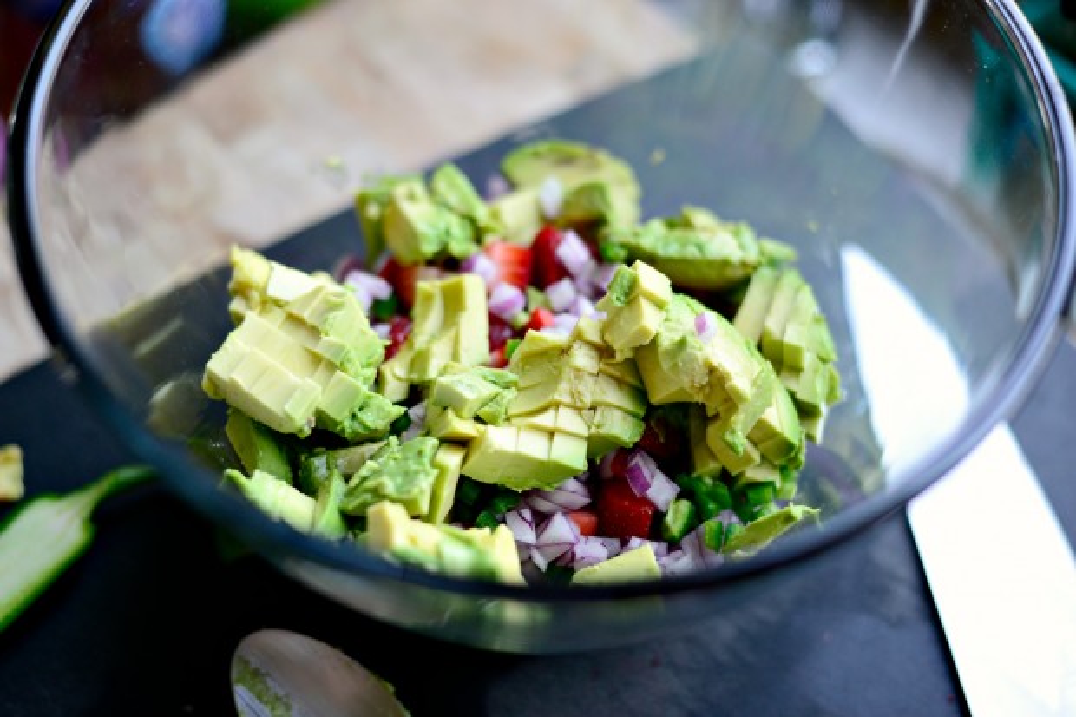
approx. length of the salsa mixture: 13.4 centimetres
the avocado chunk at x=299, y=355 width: 3.3 centimetres
